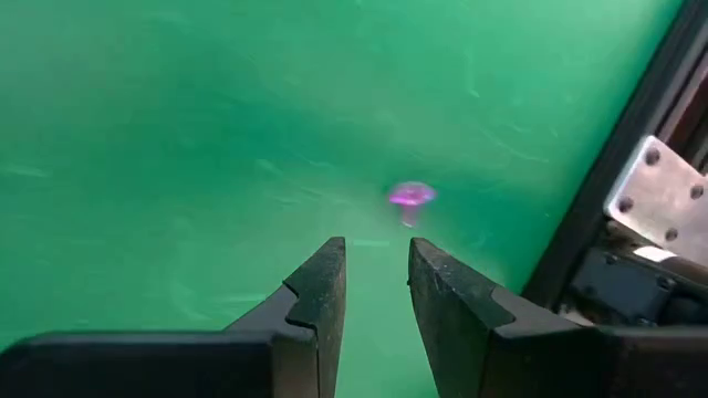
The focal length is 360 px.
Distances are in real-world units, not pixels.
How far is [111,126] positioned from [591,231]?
261 mm

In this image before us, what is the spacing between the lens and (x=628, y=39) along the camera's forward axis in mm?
214

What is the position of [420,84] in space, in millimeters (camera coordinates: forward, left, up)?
(183, -34, 58)

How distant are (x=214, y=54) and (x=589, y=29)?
205 millimetres

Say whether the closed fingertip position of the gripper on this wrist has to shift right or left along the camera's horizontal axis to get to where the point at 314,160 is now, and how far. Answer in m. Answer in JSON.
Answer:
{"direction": "left", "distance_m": 0.030}

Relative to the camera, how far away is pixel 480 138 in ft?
0.665

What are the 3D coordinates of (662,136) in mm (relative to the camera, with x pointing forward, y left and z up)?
(223, -193, 39)

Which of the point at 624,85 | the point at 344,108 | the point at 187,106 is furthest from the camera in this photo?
the point at 624,85

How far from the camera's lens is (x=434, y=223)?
0.687ft

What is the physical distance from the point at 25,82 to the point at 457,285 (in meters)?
0.167

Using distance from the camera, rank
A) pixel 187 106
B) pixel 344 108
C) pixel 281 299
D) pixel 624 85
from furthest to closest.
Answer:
pixel 624 85, pixel 344 108, pixel 187 106, pixel 281 299

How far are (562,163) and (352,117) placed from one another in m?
0.142

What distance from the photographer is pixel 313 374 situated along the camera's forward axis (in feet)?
0.184

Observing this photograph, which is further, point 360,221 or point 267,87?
point 360,221

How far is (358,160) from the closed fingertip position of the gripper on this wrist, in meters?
0.084

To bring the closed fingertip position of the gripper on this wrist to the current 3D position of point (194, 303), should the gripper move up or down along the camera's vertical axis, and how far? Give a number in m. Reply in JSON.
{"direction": "down", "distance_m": 0.033}

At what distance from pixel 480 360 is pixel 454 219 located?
6.13 inches

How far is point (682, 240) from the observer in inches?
9.82

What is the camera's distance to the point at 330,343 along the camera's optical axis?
7.2 centimetres

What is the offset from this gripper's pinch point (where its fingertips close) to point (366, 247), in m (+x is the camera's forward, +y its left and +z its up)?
(0.091, 0.003, -0.008)

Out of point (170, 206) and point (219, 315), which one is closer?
point (170, 206)

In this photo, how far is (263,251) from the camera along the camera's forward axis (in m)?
0.181

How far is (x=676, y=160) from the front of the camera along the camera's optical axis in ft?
0.741

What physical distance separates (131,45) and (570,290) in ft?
0.868

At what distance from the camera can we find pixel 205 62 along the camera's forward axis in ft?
0.493

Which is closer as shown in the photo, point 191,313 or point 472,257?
point 191,313

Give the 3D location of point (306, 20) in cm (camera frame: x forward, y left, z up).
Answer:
(15.7, 2.1, 7.9)
